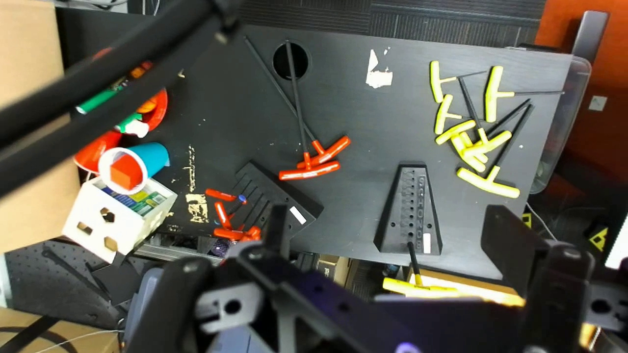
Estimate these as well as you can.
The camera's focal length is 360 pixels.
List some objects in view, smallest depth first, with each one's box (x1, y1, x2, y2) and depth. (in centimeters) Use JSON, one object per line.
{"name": "yellow T-handle hex key", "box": [484, 66, 564, 123], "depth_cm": 69.7}
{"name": "yellow T-handle hex key", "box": [430, 61, 486, 103], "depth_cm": 70.3}
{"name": "yellow T-handle hex key", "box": [435, 94, 462, 135], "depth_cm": 72.5}
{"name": "white shape sorter box", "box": [62, 177, 177, 263], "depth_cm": 73.5}
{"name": "red bowl", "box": [142, 89, 168, 131], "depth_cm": 74.4}
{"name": "yellow T-handle hex key", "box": [457, 104, 533, 199], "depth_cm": 75.2}
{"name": "red cup", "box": [74, 131, 122, 175], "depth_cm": 76.0}
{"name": "cardboard box", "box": [0, 0, 79, 252], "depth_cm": 76.0}
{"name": "blue cup", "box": [128, 142, 170, 178], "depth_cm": 78.9}
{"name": "clear plastic bin", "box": [530, 56, 592, 194], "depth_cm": 116.1}

